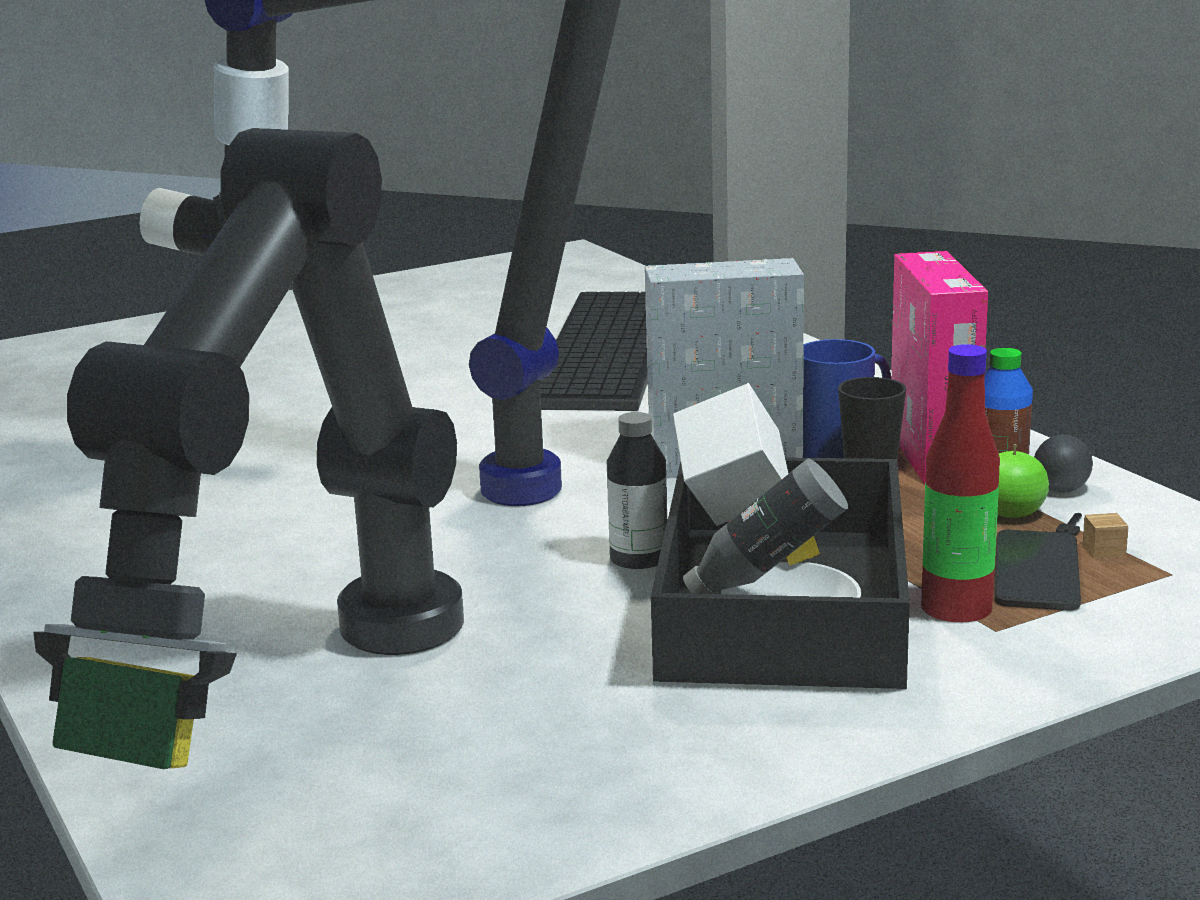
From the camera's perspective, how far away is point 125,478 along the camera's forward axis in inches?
44.83

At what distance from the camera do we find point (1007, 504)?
5.429 feet

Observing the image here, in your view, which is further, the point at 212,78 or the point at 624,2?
the point at 212,78

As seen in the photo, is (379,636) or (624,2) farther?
(624,2)

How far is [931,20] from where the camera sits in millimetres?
5016

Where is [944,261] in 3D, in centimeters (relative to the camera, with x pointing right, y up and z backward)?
(35.1, 19.2, -179.8)

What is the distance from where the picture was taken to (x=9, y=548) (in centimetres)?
170.0

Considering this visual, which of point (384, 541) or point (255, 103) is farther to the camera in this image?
point (255, 103)

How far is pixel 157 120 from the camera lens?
246.74 inches

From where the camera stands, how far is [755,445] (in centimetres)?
149.7

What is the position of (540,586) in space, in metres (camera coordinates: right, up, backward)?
(-0.053, -0.122, -1.580)

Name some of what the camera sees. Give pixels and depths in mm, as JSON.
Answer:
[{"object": "phone", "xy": [1037, 570], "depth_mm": 1554}]

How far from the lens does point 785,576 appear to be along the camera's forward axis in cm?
153.9

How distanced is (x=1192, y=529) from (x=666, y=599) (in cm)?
56.8

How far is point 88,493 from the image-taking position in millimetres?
1824

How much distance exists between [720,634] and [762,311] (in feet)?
1.528

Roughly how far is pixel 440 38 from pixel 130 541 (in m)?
4.755

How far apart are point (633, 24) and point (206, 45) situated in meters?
1.609
